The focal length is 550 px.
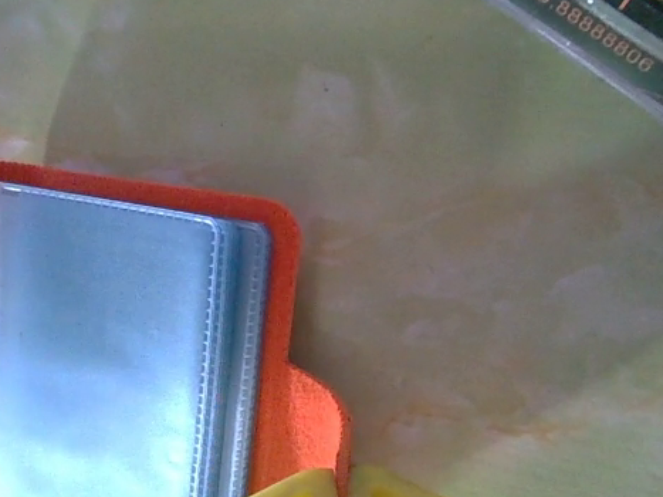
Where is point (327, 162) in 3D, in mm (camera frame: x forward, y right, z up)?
(110, -1, 17)

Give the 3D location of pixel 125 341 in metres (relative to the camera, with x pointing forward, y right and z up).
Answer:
(0.109, -0.041, -0.018)

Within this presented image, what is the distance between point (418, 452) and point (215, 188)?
68 mm

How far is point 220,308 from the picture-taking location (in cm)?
10.4

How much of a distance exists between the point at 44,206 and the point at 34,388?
0.039 metres

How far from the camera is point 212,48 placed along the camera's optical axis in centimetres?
11.6

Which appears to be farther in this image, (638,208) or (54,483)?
(54,483)

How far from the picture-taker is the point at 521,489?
10.2 cm

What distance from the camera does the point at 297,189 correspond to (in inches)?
4.42

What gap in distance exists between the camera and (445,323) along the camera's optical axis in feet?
0.344

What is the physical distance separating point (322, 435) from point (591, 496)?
51 millimetres

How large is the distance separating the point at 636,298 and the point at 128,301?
0.094 m

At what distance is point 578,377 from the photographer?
0.324 feet

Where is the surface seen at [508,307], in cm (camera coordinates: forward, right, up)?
(10.2, 3.3, -1.1)

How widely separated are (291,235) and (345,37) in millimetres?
39

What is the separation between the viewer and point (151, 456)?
109 millimetres

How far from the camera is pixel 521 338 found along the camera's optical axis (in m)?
0.101

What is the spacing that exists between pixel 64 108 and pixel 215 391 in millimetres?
74

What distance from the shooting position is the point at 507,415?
0.102 meters
